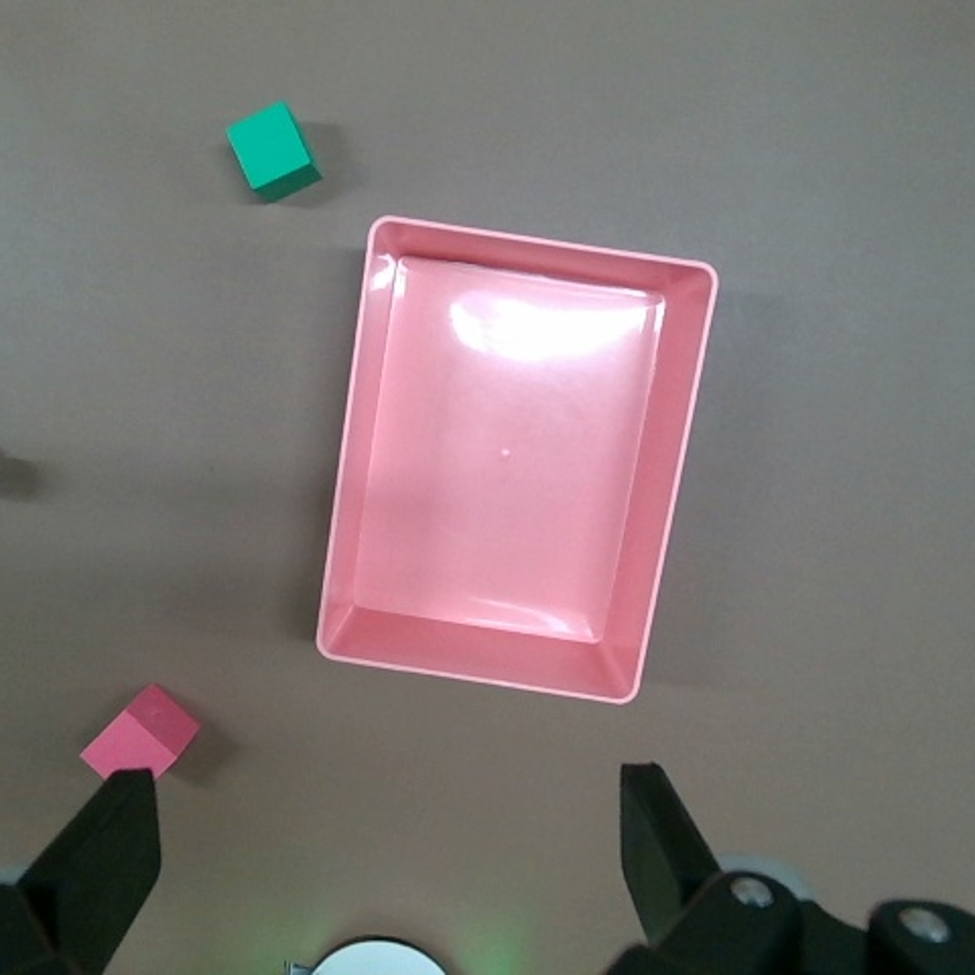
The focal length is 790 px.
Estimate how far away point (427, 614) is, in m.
0.679
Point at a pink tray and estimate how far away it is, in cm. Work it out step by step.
Location: (346, 510)
Edges: (479, 681), (546, 240)
Apparent span = sqrt((546 - 479)**2 + (681 - 240)**2) = 446 px
Physical span ~ 32.6 cm
Depth = focal length * physical span / apparent span = 790 * 32.6 / 446 = 57.7 cm
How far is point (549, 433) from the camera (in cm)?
64.9
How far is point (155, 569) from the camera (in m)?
0.684
